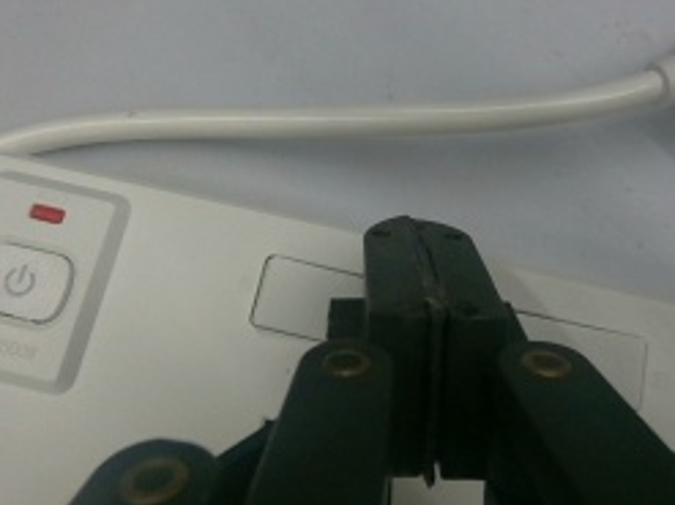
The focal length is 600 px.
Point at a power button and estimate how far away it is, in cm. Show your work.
Location: (20, 274)
Opposite edges: (11, 317), (29, 246)
Size in the image = sqrt((29 - 11)^2 + (317 - 246)^2) = 73 px
Real size: about 1.4 cm
Distance = focal length * real size / size in the image = 600 * 1.4 / 73 = 11.5 cm
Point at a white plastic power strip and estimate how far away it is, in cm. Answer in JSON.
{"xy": [121, 323], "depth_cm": 11.2}
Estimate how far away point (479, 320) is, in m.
0.074
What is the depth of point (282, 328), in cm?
11.2
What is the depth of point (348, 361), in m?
0.073
